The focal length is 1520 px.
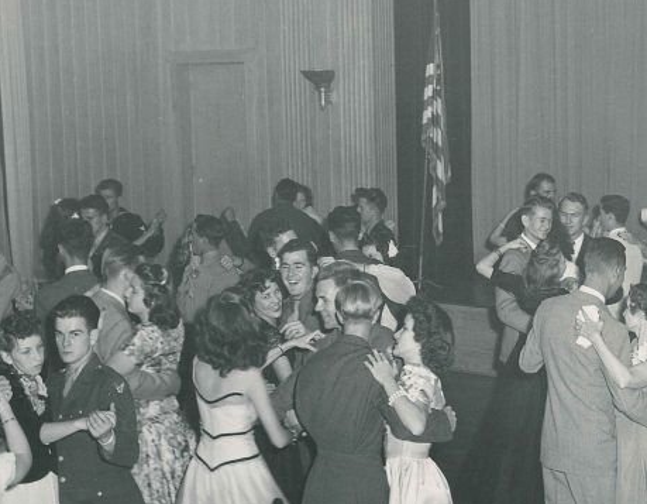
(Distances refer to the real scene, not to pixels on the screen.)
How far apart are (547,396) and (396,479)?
3.60ft

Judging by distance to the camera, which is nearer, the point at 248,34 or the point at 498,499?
the point at 498,499

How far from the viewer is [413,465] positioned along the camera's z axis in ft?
16.9

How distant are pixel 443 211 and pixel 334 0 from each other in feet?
7.24

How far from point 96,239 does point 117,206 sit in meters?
1.79

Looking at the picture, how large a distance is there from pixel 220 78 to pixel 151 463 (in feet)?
23.5

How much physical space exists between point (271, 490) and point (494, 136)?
1032cm

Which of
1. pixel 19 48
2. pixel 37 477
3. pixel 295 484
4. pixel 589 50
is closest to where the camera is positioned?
pixel 37 477

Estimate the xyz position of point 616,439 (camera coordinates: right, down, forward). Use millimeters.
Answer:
(1132, 724, 5846)

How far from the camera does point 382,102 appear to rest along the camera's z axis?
476 inches

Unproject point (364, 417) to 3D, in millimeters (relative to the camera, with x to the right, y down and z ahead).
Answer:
(139, 561, 5157)

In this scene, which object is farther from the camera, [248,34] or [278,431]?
[248,34]

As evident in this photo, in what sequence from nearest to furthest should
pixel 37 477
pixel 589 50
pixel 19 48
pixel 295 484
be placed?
pixel 37 477 < pixel 295 484 < pixel 19 48 < pixel 589 50

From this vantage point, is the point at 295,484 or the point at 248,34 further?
the point at 248,34

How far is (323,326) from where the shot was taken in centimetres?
638

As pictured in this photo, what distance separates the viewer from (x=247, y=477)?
5.47 metres

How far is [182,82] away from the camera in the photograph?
12.9 meters

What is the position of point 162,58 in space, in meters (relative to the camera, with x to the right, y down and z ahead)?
(-1.36, -1.63, 12.89)

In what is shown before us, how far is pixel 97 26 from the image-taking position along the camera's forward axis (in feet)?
40.7

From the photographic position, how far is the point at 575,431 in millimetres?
5832

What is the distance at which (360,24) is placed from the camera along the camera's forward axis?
39.4 ft

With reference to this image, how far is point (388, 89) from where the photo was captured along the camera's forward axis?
39.8ft

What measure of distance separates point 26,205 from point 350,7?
2.97 meters
